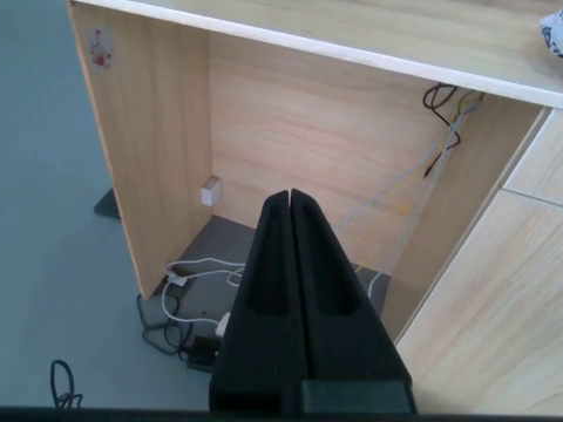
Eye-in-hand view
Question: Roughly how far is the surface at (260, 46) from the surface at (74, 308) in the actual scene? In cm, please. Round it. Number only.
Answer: 101

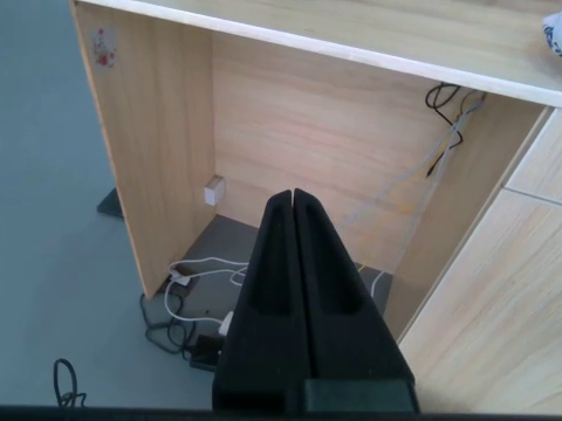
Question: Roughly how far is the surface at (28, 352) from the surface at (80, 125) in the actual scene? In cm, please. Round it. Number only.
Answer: 117

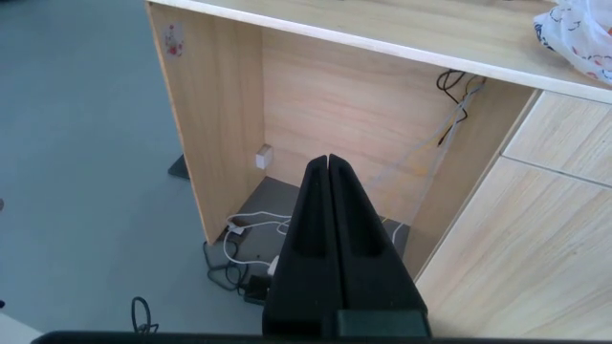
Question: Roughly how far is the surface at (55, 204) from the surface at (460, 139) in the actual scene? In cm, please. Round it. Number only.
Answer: 167

